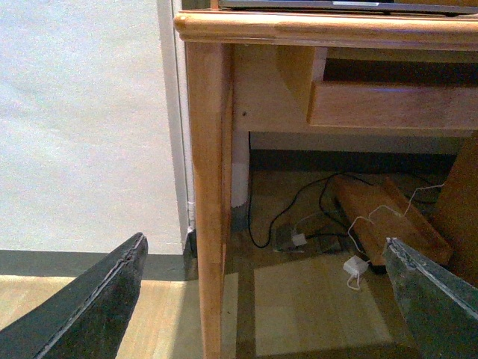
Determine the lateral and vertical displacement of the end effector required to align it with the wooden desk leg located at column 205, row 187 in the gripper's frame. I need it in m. It's 0.052 m left and 0.133 m down.
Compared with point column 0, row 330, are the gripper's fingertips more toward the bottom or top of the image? The gripper's fingertips are nearer the top of the image than point column 0, row 330.
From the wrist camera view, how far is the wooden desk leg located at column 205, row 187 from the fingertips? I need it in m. It's 0.300 m.
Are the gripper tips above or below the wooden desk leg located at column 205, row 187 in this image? The gripper tips appear below the wooden desk leg located at column 205, row 187 in the image.
